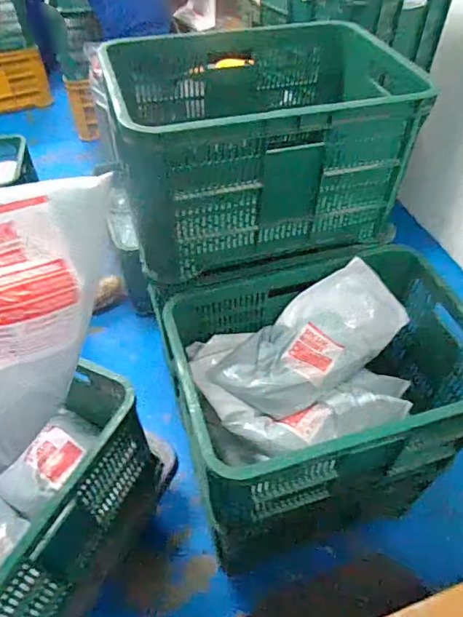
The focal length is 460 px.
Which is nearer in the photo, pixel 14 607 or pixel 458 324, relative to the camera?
pixel 14 607

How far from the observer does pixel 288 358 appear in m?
0.910

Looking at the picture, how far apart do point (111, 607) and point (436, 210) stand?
1.540 meters

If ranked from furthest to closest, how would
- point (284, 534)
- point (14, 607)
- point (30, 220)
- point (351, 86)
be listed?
1. point (284, 534)
2. point (351, 86)
3. point (14, 607)
4. point (30, 220)

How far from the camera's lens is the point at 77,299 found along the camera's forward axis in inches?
14.72

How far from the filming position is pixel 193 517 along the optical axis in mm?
1105

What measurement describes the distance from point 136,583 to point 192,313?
2.108 feet

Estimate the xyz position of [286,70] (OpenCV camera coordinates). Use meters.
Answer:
(0.119, -0.515, 0.990)

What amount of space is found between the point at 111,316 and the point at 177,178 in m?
0.956

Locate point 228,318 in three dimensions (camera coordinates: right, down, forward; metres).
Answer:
(-0.005, 0.019, 0.905)

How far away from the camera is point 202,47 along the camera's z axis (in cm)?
92.9

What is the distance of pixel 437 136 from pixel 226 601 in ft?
4.982

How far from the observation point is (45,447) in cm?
97.2

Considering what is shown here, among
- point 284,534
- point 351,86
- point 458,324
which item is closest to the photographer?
point 458,324

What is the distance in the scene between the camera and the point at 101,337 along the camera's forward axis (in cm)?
155.5

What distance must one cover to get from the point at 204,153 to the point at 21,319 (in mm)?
440

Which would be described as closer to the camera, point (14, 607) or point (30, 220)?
point (30, 220)

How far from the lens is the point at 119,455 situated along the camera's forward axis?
0.834 m

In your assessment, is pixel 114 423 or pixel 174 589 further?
pixel 174 589

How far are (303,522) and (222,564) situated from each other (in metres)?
0.221

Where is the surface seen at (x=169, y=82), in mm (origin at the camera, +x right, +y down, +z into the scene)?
(-126, -462, 936)

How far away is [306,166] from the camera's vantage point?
74.3 centimetres

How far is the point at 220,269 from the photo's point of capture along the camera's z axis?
84.5 centimetres
